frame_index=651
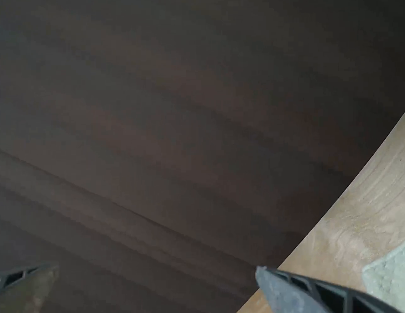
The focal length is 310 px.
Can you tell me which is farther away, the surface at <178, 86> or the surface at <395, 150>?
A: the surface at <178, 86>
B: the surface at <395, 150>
A
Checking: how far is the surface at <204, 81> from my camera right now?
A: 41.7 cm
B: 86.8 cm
B
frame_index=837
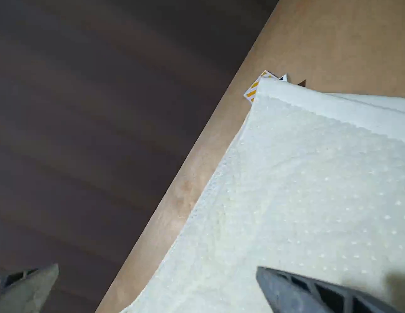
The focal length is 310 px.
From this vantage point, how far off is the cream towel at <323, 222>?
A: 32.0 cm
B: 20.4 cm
B
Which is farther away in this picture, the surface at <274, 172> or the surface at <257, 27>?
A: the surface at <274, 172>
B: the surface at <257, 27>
B
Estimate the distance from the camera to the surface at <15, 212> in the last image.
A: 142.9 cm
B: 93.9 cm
B
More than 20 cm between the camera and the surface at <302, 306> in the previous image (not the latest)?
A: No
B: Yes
A
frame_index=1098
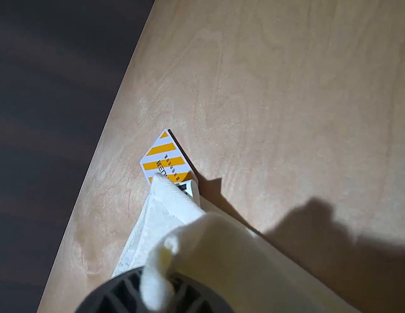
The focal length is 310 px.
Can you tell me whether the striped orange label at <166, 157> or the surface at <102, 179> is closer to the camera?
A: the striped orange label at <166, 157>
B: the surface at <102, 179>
A
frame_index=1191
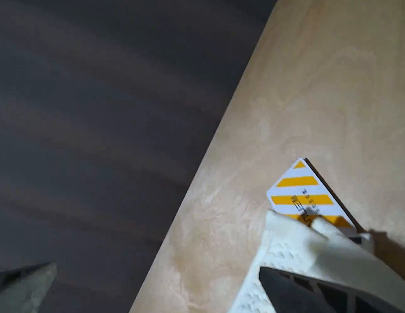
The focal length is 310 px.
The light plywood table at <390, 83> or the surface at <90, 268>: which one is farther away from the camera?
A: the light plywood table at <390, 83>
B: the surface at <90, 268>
B
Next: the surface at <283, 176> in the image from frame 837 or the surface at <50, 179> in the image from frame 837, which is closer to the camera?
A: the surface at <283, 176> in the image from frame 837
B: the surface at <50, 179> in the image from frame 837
A
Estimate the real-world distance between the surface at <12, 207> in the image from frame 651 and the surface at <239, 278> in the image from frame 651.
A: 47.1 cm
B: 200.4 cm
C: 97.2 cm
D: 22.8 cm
C
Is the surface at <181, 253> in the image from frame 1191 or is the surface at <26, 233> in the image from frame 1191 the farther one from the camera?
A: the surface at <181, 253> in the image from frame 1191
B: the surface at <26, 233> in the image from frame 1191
B
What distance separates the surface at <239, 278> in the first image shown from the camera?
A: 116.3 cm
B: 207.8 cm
A
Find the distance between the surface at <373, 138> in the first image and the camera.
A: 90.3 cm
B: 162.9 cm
A
